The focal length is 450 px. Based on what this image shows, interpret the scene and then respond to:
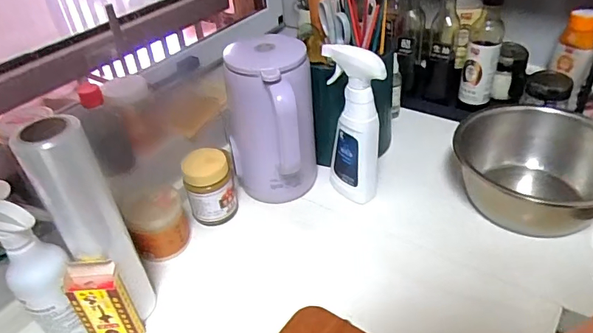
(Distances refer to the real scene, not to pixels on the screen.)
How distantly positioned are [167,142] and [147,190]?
10.5 centimetres

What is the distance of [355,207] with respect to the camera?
0.78 meters

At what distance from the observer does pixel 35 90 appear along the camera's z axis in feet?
2.82

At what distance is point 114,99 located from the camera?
687mm

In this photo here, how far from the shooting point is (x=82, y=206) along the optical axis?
19.89 inches

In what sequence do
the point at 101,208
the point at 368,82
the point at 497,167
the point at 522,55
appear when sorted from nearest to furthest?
the point at 101,208, the point at 368,82, the point at 497,167, the point at 522,55

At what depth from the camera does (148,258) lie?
707 millimetres

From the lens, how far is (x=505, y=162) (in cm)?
81.9

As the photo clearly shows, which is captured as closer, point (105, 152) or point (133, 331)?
point (133, 331)

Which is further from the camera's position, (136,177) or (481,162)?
(481,162)

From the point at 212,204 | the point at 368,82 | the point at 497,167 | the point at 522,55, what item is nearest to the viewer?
the point at 368,82

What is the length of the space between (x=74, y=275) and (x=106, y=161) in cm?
22.2

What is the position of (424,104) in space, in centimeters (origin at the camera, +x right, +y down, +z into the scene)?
(27.5, -13.4, 97.5)

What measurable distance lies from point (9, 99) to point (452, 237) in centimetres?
82.6

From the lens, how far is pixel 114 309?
1.782 feet

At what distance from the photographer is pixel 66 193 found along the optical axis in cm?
48.1

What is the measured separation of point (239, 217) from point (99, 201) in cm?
29.2

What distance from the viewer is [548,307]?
601 mm

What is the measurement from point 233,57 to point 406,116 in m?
0.47

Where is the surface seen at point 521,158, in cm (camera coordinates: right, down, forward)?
(40.3, -1.4, 81.2)

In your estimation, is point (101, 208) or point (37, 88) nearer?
point (101, 208)

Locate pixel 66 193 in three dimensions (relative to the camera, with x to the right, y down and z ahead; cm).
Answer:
(-24.4, 2.9, 48.1)

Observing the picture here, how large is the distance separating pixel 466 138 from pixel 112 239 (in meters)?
0.60
